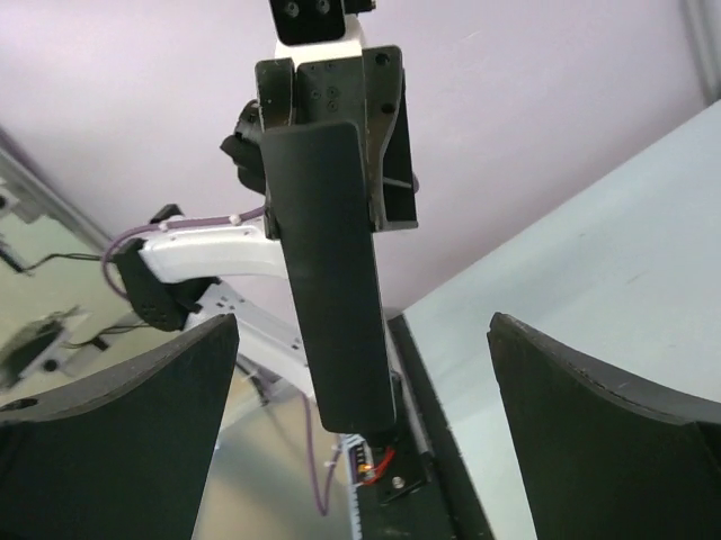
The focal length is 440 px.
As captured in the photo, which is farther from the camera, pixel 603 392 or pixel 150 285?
pixel 150 285

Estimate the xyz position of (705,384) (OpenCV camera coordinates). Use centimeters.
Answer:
(34.1, 11.2, 43.7)

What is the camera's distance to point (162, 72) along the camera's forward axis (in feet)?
2.169

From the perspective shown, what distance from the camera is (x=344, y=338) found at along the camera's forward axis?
208 mm

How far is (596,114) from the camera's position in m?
0.774

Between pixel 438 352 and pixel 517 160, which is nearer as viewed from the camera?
pixel 438 352

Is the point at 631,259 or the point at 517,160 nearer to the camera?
the point at 631,259

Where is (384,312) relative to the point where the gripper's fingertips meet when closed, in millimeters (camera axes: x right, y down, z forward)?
(40, 63, 744)

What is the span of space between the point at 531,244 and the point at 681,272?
247 mm

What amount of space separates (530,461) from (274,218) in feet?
0.424

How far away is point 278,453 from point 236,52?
0.663 meters

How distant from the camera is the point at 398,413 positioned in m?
0.639

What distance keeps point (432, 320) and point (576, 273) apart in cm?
24.8

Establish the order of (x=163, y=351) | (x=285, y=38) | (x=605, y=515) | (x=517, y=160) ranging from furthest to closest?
1. (x=517, y=160)
2. (x=285, y=38)
3. (x=163, y=351)
4. (x=605, y=515)

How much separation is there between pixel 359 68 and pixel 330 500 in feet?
1.907

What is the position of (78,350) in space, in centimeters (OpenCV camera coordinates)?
(-52.5, 14.2, 79.6)

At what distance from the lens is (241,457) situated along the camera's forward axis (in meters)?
0.832

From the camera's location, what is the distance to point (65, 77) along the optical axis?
0.649m

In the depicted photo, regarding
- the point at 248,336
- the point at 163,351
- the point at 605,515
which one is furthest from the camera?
the point at 248,336

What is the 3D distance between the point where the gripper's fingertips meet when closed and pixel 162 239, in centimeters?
38.2

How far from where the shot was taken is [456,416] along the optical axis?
59.6 centimetres

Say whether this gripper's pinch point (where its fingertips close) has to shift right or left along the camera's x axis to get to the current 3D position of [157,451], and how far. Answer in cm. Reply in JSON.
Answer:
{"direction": "left", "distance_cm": 4.3}

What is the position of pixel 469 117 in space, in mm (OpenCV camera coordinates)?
(177, -265, 750)

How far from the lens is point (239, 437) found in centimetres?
88.6

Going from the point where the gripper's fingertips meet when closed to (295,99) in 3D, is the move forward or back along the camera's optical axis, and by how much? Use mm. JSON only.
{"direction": "forward", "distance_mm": 95}

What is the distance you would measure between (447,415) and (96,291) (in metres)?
0.675

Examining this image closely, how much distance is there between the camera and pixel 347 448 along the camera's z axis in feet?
2.183
